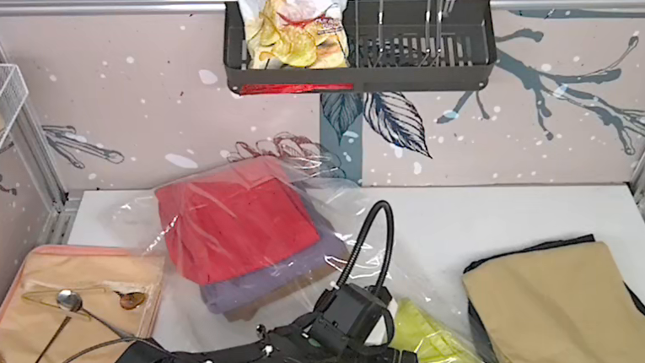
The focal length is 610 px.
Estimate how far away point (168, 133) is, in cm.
116.0
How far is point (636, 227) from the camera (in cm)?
119.3
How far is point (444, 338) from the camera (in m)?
0.942
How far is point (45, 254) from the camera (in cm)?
113.5
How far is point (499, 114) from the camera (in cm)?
118.3
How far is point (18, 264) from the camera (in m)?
1.117
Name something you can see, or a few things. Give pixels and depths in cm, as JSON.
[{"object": "black trousers", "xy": [644, 308], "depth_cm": 98.9}]
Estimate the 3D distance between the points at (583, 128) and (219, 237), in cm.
73.5
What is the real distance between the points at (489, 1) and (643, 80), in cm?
40.6
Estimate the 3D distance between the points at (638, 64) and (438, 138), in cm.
37.1
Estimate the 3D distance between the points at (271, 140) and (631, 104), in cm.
68.5
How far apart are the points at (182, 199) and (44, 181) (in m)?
0.357
